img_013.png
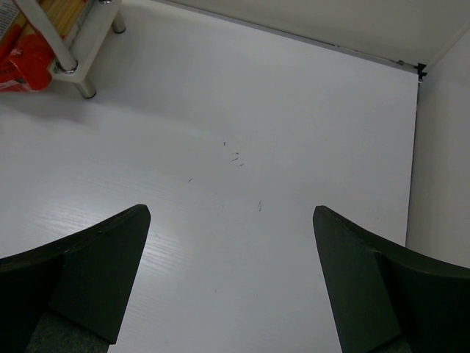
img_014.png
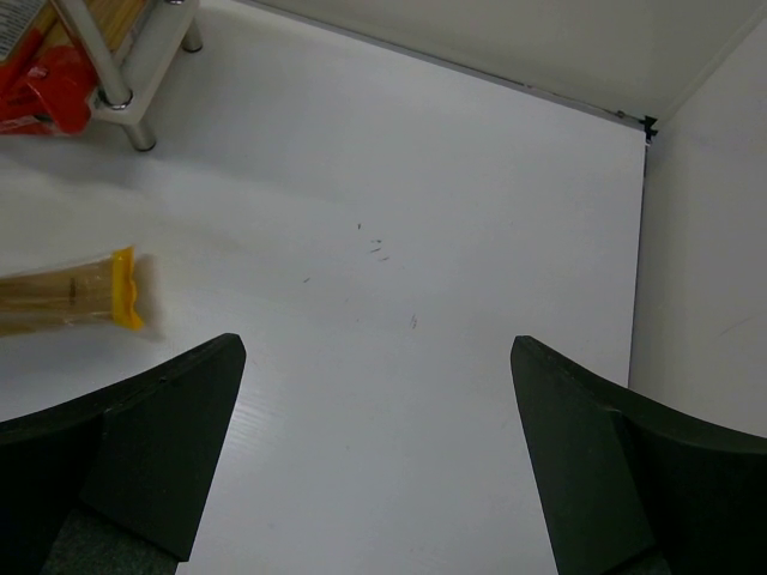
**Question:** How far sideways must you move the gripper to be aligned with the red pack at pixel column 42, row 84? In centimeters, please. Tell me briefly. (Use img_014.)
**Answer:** That's 30.2 cm to the left.

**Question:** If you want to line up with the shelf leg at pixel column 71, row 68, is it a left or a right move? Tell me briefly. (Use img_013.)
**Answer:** Should be left.

